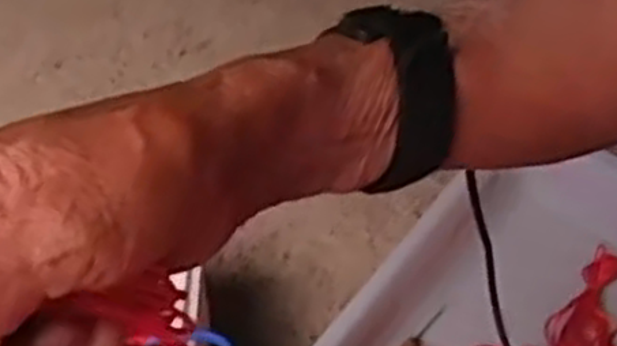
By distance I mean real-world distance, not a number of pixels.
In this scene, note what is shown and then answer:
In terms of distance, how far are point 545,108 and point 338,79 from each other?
8.9 cm

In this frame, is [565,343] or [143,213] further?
[565,343]

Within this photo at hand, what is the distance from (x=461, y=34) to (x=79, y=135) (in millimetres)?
139

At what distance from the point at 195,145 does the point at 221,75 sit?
32mm

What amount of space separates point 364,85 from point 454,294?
0.74m

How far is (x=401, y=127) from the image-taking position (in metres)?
0.33

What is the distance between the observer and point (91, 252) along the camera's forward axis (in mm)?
253

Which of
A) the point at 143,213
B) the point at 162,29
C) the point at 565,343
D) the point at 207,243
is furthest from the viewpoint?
the point at 162,29

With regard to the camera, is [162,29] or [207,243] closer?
[207,243]

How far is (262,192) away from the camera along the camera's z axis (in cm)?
31.0

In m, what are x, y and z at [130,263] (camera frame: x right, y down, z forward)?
(-0.047, 0.024, 0.263)

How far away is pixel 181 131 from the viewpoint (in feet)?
0.89

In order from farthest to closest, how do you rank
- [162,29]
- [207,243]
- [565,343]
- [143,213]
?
[162,29]
[565,343]
[207,243]
[143,213]

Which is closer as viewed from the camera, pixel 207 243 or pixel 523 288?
pixel 207 243

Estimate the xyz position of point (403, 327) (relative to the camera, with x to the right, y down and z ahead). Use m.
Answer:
(0.099, 0.160, 1.027)

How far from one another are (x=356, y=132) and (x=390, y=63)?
0.03 metres

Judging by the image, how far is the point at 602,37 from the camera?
361 mm

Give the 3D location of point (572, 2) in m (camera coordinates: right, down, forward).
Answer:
(0.097, -0.063, 0.359)

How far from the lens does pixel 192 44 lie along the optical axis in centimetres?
131.9

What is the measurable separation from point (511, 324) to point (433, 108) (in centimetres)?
80.0

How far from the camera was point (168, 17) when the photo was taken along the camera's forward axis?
132.6 centimetres

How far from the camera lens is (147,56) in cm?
135.6

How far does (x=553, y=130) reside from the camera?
368 mm
